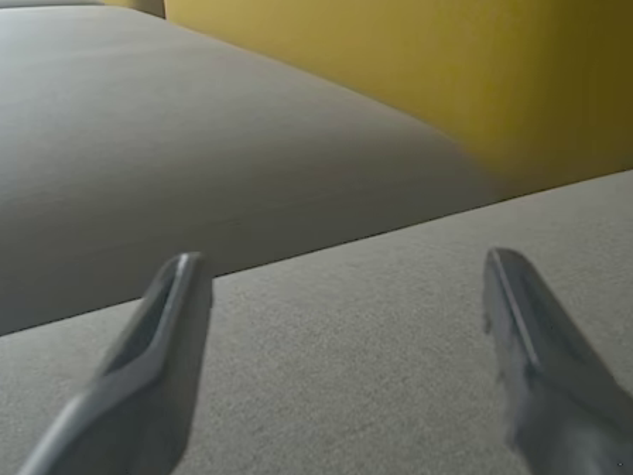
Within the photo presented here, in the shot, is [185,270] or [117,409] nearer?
[117,409]

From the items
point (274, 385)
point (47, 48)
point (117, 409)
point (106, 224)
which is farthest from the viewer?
point (47, 48)

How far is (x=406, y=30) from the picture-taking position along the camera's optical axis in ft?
2.37

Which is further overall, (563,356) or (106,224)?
(106,224)

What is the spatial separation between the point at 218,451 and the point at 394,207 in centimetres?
38.0

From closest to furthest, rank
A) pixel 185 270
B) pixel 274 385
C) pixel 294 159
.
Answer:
pixel 185 270 → pixel 274 385 → pixel 294 159

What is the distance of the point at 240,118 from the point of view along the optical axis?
0.60 m

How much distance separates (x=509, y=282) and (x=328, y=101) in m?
0.61

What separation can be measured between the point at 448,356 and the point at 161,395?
17.3 cm

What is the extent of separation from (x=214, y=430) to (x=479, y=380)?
86 mm

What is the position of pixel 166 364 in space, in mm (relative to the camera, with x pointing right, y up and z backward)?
(-18, -15, -83)

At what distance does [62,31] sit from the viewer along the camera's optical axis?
3.340 ft

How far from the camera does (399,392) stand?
223mm

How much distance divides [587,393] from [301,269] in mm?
252

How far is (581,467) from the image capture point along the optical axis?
7.3 centimetres

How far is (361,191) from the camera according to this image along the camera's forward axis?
54.7 centimetres

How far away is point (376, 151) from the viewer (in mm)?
578

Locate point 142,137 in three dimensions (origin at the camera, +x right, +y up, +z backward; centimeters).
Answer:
(-13.6, 7.9, -54.6)

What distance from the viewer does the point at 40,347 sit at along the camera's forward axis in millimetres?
278

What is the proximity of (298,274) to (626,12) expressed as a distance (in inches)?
16.31

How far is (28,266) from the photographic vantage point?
17.04 inches

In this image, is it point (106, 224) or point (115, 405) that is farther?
point (106, 224)

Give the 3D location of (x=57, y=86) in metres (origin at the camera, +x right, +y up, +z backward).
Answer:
(-0.255, 0.149, -0.687)
